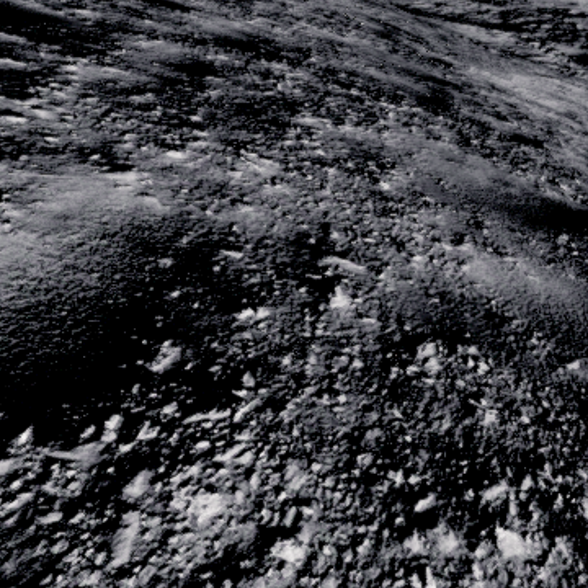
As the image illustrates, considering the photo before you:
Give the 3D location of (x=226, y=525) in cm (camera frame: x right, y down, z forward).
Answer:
(-13, 45, 107)

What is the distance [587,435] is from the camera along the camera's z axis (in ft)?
5.69

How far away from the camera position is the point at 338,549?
112 cm

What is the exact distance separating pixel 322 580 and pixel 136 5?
480cm

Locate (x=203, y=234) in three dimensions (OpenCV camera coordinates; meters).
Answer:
(-0.33, -0.22, 1.88)

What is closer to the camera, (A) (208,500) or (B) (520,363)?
(A) (208,500)

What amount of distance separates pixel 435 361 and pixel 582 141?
24.2 feet

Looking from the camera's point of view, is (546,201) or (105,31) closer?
(105,31)

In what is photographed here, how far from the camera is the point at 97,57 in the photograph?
299 cm

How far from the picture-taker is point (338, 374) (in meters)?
1.54

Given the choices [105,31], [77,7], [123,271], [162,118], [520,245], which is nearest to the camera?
[123,271]

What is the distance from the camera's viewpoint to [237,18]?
220 inches

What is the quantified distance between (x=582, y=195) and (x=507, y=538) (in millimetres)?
4044

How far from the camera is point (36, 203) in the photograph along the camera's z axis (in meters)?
1.68

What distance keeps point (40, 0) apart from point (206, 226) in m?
2.83

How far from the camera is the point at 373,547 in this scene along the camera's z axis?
1146 millimetres

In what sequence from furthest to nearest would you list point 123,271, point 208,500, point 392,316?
point 392,316
point 123,271
point 208,500

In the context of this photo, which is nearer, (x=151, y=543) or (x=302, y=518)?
(x=151, y=543)

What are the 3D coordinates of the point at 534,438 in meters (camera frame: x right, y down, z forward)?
(0.73, 0.43, 1.63)

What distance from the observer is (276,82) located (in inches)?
156

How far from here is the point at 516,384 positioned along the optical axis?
71.8 inches

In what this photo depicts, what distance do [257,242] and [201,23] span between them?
3.72m

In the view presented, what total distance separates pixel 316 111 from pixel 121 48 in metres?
1.37
